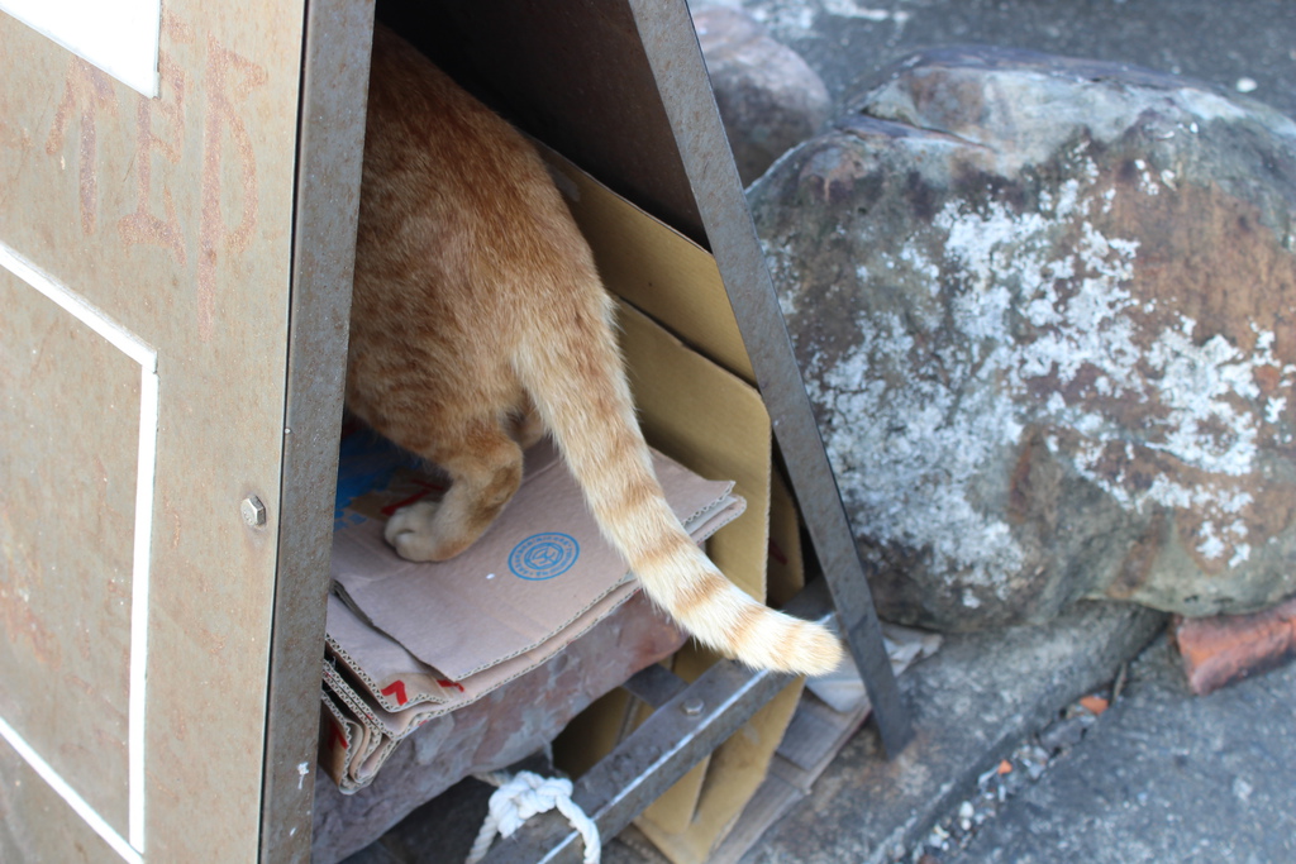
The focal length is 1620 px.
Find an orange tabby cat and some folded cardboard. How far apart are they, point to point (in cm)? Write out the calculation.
Orange tabby cat: pixel (511, 354), depth ≈ 100.9 cm
Folded cardboard: pixel (467, 596), depth ≈ 104.5 cm
Offset in the image plane ≈ 15.7 cm
Depth offset = 104.5 - 100.9 = 3.6 cm
Straight-line distance = √(offset in the image plane² + depth offset²) = √(15.7² + 3.6²) = 16.1 cm
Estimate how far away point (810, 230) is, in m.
1.302
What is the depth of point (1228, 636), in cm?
138.0
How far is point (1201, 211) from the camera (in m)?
1.299
